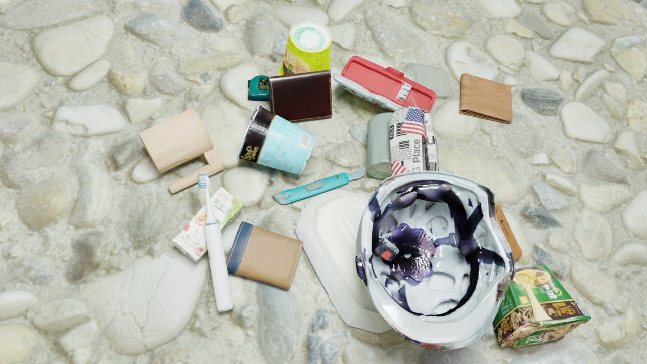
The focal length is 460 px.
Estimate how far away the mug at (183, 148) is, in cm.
82.7
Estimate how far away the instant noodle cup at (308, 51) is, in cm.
91.8
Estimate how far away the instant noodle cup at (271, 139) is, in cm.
84.2
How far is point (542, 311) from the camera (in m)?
0.712
